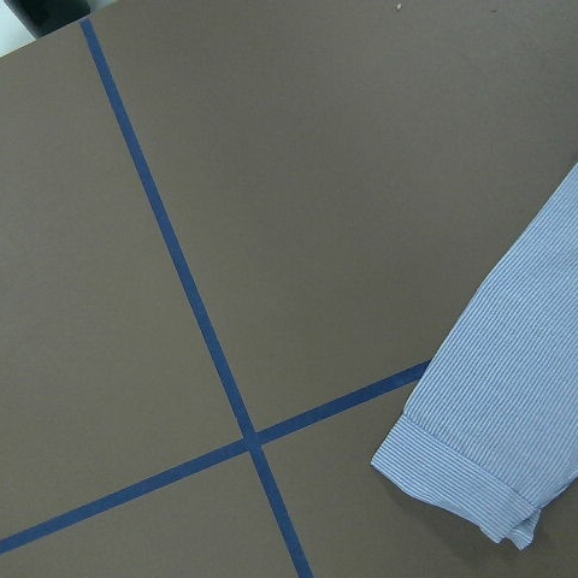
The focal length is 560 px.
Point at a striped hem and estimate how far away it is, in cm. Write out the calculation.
Pixel: (418, 463)
Opposite edges: (446, 508), (475, 464)
Apparent size = √((475 - 446)² + (508 - 464)²) = 53 px
Physical size ≈ 3.7 cm
Depth = focal length · physical size / apparent size = 560 · 3.7 / 53 = 39.1 cm
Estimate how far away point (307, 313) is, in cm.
43.5
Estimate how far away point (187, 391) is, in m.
0.44
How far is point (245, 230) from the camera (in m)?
0.45
